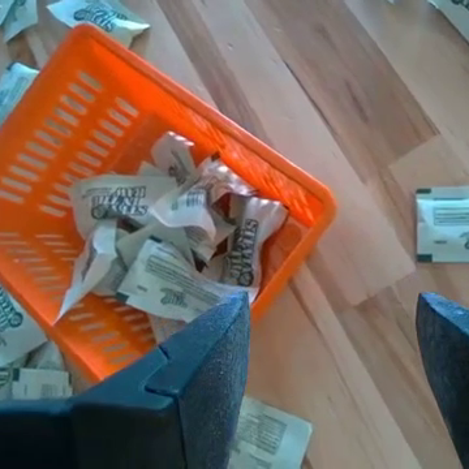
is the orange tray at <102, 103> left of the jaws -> yep
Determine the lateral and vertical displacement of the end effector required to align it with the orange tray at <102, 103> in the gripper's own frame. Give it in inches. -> Aligning the claw with the orange tray at <102, 103> in the gripper frame takes 4.5 in left and 1.7 in up.
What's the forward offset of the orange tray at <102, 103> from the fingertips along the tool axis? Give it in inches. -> To be level with the orange tray at <102, 103>, the gripper must still advance 5.3 in.
